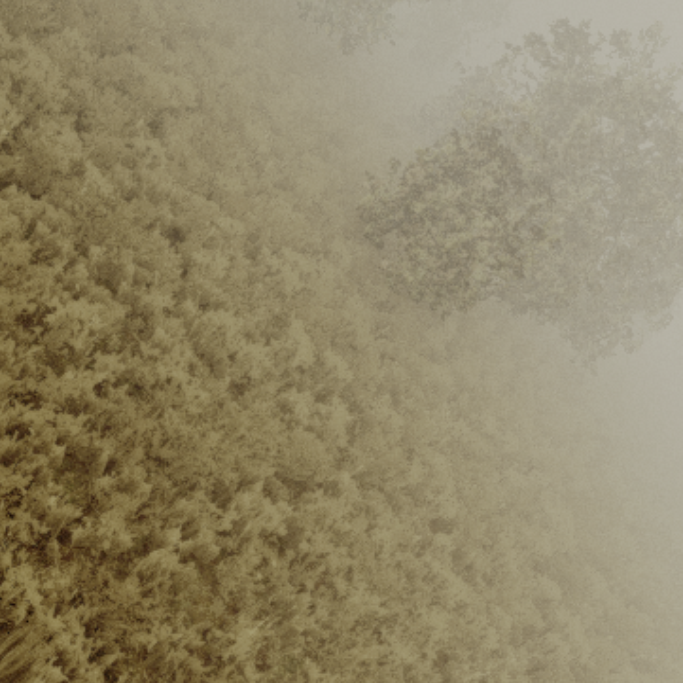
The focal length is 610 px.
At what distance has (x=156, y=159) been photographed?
8722mm

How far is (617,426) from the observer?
20679 millimetres

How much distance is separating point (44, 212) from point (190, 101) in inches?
168

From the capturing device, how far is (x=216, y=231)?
27.6 ft

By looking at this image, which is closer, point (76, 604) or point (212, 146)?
point (76, 604)

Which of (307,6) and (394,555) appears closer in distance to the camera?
(394,555)

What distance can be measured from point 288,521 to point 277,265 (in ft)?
13.2

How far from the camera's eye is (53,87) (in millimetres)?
7566

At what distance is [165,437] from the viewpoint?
564cm

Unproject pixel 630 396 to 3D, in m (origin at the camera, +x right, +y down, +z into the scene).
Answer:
(12.48, 2.40, 24.92)

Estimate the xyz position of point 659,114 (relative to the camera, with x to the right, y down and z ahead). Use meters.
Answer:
(7.41, -5.19, 14.06)

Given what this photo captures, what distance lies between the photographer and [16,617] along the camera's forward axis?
3.71m

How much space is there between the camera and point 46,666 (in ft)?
12.2

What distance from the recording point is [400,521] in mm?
7707

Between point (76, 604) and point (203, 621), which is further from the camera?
point (203, 621)

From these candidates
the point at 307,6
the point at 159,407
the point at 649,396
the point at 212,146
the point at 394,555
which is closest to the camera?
the point at 159,407

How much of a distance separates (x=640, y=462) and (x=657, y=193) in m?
9.55

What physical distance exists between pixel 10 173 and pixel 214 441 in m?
3.72

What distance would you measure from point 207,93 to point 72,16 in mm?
2280

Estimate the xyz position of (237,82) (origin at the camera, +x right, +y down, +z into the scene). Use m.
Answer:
(-1.89, -4.81, 12.20)

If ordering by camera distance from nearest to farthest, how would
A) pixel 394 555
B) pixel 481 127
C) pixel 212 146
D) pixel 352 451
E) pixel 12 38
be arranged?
pixel 394 555 < pixel 352 451 < pixel 12 38 < pixel 212 146 < pixel 481 127

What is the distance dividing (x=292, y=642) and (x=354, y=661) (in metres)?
0.61
